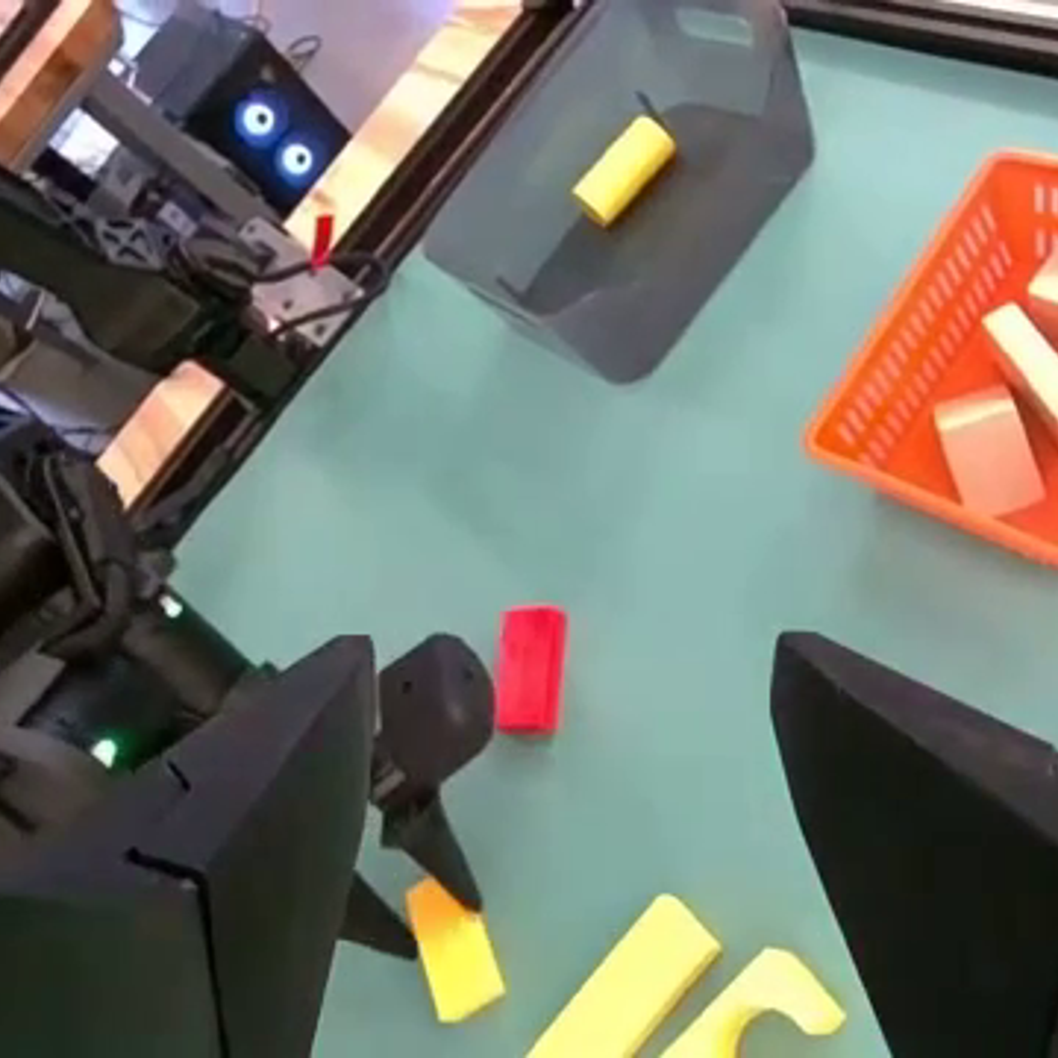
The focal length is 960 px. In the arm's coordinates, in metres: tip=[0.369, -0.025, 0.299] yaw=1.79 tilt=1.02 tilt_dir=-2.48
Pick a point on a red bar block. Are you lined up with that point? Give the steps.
Red bar block: pixel (533, 633)
Spot straight below the gripper: (1044, 940)
Offset right in the picture ≈ -0.190 m
Offset up in the picture ≈ 0.152 m
Picture right, in the arm's axes = (cos(yaw), sin(yaw)) = (cos(1.79), sin(1.79)) = (-0.217, 0.976)
Picture up, in the arm's axes = (-sin(yaw), cos(yaw)) = (-0.976, -0.217)
Move = offset right × picture right + offset up × picture up = -0.190 × (-0.217, 0.976) + 0.152 × (-0.976, -0.217) = (-0.107, -0.218) m
Goal = tip + move = (0.369, -0.025) + (-0.107, -0.218) = (0.262, -0.243) m
Length of the move = √((-0.107)² + (-0.218)²) = 0.243 m
Lined up (within 0.02 m)? 0.243 ≥ 0.02, so no
